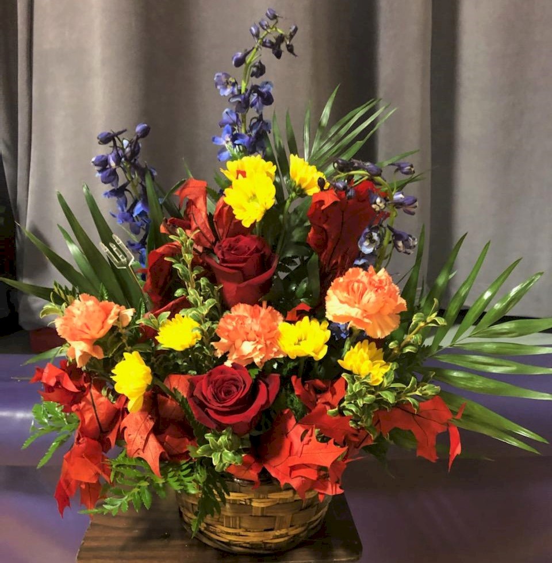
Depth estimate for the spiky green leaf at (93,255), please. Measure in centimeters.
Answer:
118.4 cm.
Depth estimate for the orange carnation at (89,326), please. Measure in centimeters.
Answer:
96.1 cm.
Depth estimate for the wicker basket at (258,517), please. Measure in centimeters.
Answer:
108.6 cm.
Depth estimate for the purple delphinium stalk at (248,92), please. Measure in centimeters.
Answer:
110.5 cm.
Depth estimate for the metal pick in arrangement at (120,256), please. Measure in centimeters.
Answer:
107.3 cm.
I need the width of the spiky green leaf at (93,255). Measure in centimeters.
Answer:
2.1 cm.
